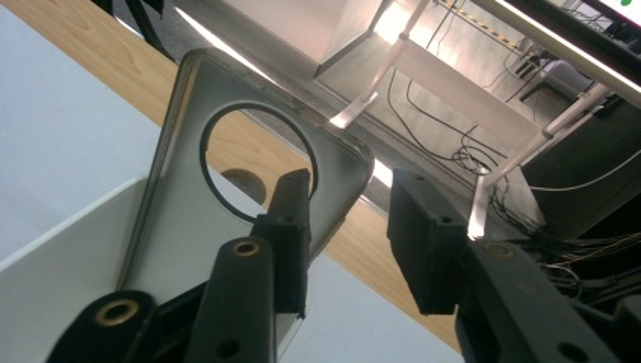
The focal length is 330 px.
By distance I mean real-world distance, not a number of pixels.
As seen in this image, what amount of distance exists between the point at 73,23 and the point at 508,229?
5.578 ft

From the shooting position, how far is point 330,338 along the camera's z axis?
236 millimetres

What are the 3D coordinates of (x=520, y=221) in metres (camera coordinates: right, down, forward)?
(0.970, 0.196, 1.578)

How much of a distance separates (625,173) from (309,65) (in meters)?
1.373

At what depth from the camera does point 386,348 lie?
0.247 metres

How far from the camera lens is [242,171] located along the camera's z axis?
326 mm

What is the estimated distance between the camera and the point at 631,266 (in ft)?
3.523

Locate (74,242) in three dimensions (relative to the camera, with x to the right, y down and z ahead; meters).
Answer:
(-0.104, 0.026, 0.139)

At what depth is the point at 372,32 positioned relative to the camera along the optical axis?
91.16 inches

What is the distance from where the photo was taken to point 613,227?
3.912 feet

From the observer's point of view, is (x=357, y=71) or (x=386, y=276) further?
(x=357, y=71)

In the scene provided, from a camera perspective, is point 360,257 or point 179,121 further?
point 360,257

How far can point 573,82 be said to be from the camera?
92.30 inches

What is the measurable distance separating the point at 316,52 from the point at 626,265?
1482mm

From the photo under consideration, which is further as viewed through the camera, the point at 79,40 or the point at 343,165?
the point at 79,40

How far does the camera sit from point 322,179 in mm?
123

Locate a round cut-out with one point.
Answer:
(227, 188)

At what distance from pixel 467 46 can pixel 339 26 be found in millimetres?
1884
